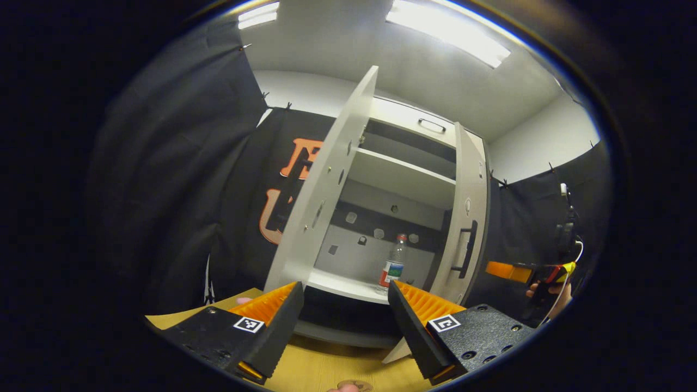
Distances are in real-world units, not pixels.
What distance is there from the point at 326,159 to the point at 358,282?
54.4 centimetres

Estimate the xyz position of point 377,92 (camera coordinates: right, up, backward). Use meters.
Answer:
(0.382, 1.479, -1.753)

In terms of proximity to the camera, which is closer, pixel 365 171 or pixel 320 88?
pixel 365 171

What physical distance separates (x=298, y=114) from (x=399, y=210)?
0.974 meters

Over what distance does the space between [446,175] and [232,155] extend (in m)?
1.105

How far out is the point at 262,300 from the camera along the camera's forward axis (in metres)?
0.093

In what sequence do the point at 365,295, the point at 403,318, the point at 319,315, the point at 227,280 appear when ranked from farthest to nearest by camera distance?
the point at 227,280, the point at 319,315, the point at 365,295, the point at 403,318

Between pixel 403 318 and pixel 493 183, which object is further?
pixel 493 183

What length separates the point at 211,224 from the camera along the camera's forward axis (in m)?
0.689

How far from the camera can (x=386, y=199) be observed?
719mm

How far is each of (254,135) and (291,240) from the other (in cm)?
104.9

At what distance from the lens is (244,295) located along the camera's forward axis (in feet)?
2.125

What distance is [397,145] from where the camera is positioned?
2.178ft

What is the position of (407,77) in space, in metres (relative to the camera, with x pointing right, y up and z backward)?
(0.692, 1.559, -1.427)

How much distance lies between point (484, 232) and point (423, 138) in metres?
0.430

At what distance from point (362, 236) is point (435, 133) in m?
0.535

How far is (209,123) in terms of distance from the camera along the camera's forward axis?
54.6cm

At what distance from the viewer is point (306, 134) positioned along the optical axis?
997 millimetres

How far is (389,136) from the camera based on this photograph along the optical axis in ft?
2.059

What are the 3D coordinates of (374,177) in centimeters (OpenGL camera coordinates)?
(10.8, 9.1, -65.5)

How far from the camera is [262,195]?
0.874 meters

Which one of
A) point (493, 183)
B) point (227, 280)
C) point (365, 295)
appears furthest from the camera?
point (493, 183)

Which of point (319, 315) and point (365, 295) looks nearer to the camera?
point (365, 295)
